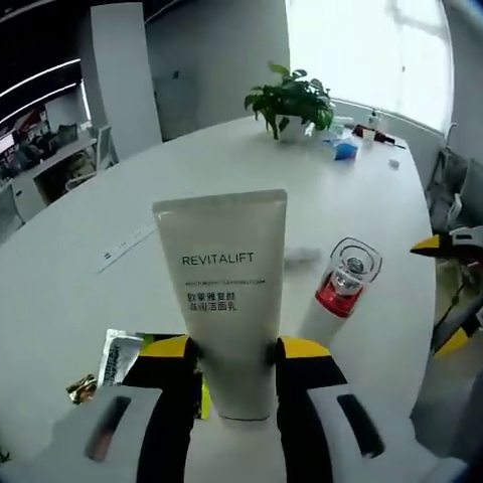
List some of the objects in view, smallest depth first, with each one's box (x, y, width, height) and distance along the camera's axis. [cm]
red and white bottle: [300, 236, 82, 110]; 13.2 cm
gold candy wrapper: [66, 374, 32, 31]; 19.4 cm
silver foil packet: [98, 329, 45, 57]; 24.9 cm
blue plastic package: [335, 142, 23, 18]; 65.7 cm
green potted plant: [245, 63, 89, 79]; 68.0 cm
computer monitor: [96, 126, 16, 45]; 142.6 cm
office chair: [65, 126, 53, 66]; 156.4 cm

